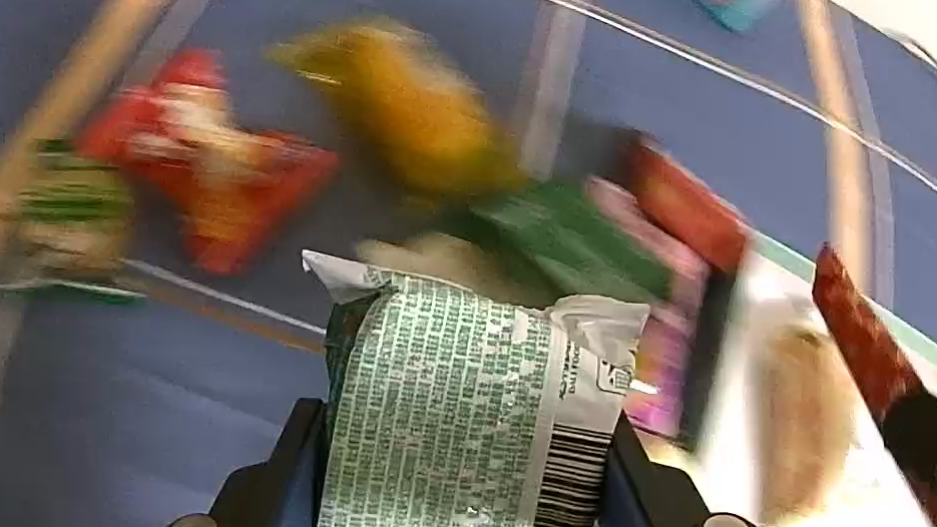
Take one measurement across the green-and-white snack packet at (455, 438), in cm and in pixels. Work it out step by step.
Actual span ~ 4.7 cm
Opposite edges: (327, 423), (605, 456)
Span in pixels = sqrt((605 - 327)**2 + (456 - 423)**2) = 280 px
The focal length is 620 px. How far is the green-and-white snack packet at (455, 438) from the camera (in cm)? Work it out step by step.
Distance from the camera = focal length * actual span / span in pixels = 620 * 4.7 / 280 = 10.4 cm
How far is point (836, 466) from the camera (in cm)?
21.9
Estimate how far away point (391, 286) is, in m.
0.108
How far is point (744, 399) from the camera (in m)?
0.264
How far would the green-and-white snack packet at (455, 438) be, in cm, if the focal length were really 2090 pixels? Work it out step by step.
Distance from the camera = focal length * actual span / span in pixels = 2090 * 4.7 / 280 = 35.1 cm
